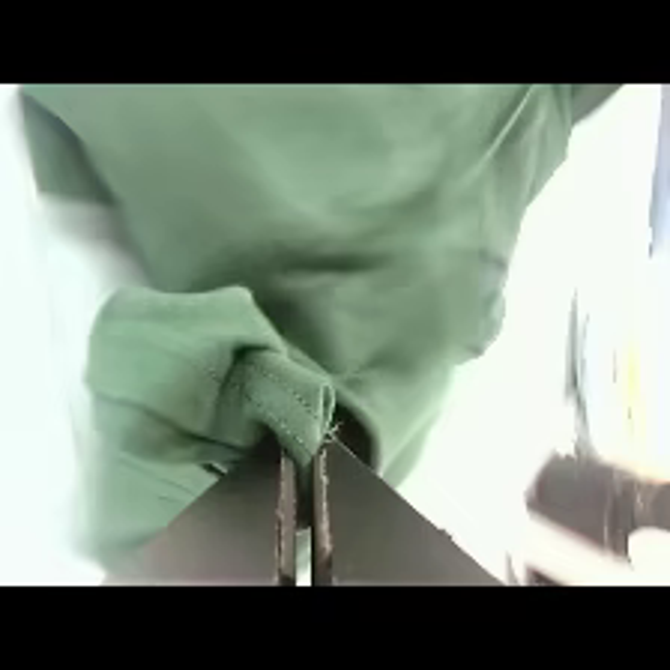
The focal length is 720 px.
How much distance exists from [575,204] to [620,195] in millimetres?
154

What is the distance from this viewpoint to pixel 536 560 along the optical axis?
0.657 meters

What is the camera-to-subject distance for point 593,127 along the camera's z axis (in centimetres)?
71.7

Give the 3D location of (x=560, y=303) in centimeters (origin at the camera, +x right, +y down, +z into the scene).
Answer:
(24.6, -4.2, 71.0)

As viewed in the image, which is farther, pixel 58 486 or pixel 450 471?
pixel 450 471

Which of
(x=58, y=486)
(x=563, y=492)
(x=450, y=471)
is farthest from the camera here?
(x=563, y=492)

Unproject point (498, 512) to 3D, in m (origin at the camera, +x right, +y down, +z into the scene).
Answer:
(0.163, 0.147, 0.632)

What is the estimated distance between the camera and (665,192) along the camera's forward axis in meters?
0.967

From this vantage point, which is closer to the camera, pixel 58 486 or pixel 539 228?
pixel 58 486

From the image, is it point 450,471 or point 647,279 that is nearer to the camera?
point 450,471

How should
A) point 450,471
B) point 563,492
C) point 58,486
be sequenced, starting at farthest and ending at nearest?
point 563,492 > point 450,471 > point 58,486

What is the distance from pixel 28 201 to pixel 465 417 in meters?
0.399

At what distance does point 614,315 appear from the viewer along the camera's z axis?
73.3 cm

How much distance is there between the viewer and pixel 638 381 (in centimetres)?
74.0

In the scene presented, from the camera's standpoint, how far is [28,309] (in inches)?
9.94

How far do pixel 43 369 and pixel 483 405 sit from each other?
404mm

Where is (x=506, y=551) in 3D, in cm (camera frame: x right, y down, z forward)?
(18.0, 19.0, 66.3)

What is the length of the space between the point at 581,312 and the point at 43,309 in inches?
23.73

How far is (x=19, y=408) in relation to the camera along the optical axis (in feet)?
0.837

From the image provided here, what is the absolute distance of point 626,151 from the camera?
0.817 meters

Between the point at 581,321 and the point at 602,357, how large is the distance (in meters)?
0.045

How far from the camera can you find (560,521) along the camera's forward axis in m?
0.675
